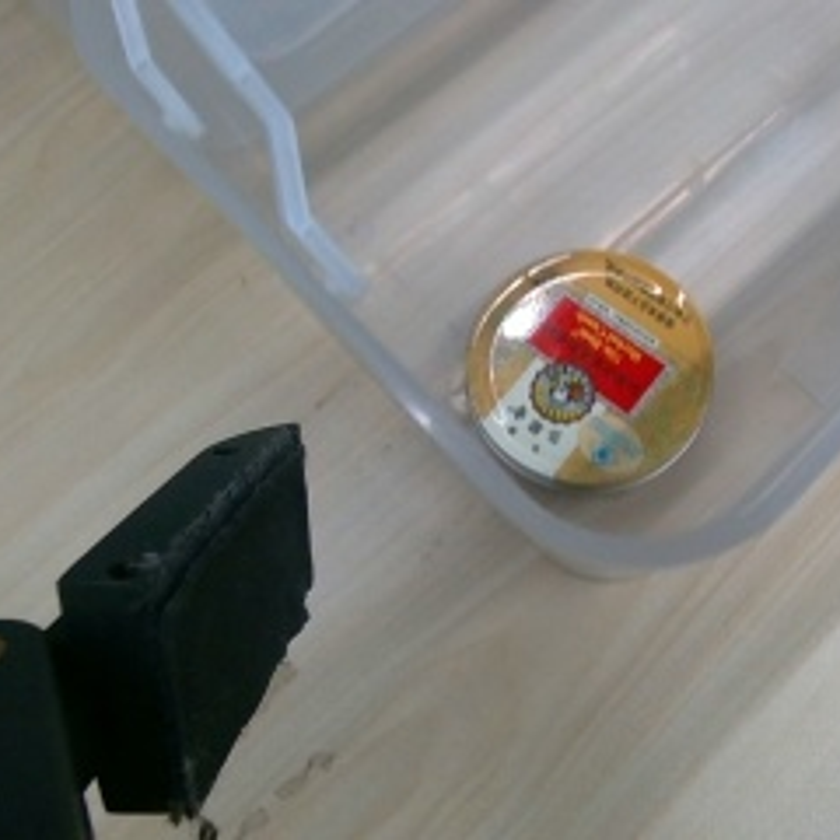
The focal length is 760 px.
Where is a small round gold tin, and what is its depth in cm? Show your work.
Position in the image: (593, 369)
Opposite edges: (470, 371), (712, 371)
Span in the image = 712 - 470 = 242 px
Actual span ≈ 6.7 cm
Distance = focal length · actual span / span in the image = 760 · 6.7 / 242 = 21.0 cm
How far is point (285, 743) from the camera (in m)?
0.213
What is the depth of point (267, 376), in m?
0.244
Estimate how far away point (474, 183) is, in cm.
26.2
